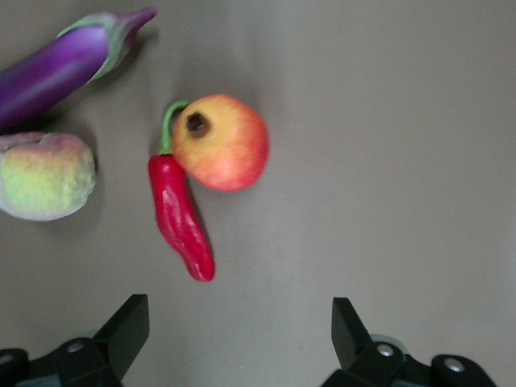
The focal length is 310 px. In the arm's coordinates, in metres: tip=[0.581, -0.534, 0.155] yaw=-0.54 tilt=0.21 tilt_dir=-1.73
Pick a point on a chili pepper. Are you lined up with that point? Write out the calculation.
Chili pepper: at (181, 218)
Going straight down, the gripper lands at: (237, 216)
Gap right in the image: about -0.049 m
Gap up in the image: about 0.012 m
Image right, in the arm's axes = (cos(yaw), sin(yaw)) = (cos(-0.54), sin(-0.54)) = (0.858, -0.514)
Image up, in the arm's axes = (-sin(yaw), cos(yaw)) = (0.514, 0.858)
Move = gap right * image right + gap up * image up = -0.049 * (0.858, -0.514) + 0.012 * (0.514, 0.858) = (-0.036, 0.035) m
Target = tip + move = (0.581, -0.534) + (-0.036, 0.035) = (0.545, -0.499) m
Distance to move = sqrt((-0.036)^2 + 0.035^2) = 0.050 m
Lined up (within 0.02 m)? 0.050 >= 0.02, so no
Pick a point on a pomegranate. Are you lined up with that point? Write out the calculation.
Pomegranate: at (219, 141)
Going straight down, the gripper lands at: (237, 216)
Gap right in the image: about -0.009 m
Gap up in the image: about 0.082 m
Image right, in the arm's axes = (cos(yaw), sin(yaw)) = (cos(-0.54), sin(-0.54)) = (0.858, -0.514)
Image up, in the arm's axes = (-sin(yaw), cos(yaw)) = (0.514, 0.858)
Move = gap right * image right + gap up * image up = -0.009 * (0.858, -0.514) + 0.082 * (0.514, 0.858) = (0.034, 0.075) m
Target = tip + move = (0.581, -0.534) + (0.034, 0.075) = (0.615, -0.459) m
Distance to move = sqrt(0.034^2 + 0.075^2) = 0.082 m
Lined up (within 0.02 m)? 0.082 >= 0.02, so no
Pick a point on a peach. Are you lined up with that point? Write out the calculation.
Peach: at (44, 175)
Going straight down, the gripper lands at: (237, 216)
Gap right in the image: about -0.140 m
Gap up in the image: about 0.061 m
Image right, in the arm's axes = (cos(yaw), sin(yaw)) = (cos(-0.54), sin(-0.54)) = (0.858, -0.514)
Image up, in the arm's axes = (-sin(yaw), cos(yaw)) = (0.514, 0.858)
Move = gap right * image right + gap up * image up = -0.140 * (0.858, -0.514) + 0.061 * (0.514, 0.858) = (-0.089, 0.124) m
Target = tip + move = (0.581, -0.534) + (-0.089, 0.124) = (0.492, -0.410) m
Distance to move = sqrt((-0.089)^2 + 0.124^2) = 0.153 m
Lined up (within 0.02 m)? 0.153 >= 0.02, so no
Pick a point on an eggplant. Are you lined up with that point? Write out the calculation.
Eggplant: at (65, 68)
Going straight down, the gripper lands at: (237, 216)
Gap right in the image: about -0.124 m
Gap up in the image: about 0.137 m
Image right, in the arm's axes = (cos(yaw), sin(yaw)) = (cos(-0.54), sin(-0.54)) = (0.858, -0.514)
Image up, in the arm's axes = (-sin(yaw), cos(yaw)) = (0.514, 0.858)
Move = gap right * image right + gap up * image up = -0.124 * (0.858, -0.514) + 0.137 * (0.514, 0.858) = (-0.036, 0.181) m
Target = tip + move = (0.581, -0.534) + (-0.036, 0.181) = (0.545, -0.353) m
Distance to move = sqrt((-0.036)^2 + 0.181^2) = 0.185 m
Lined up (within 0.02 m)? 0.185 >= 0.02, so no
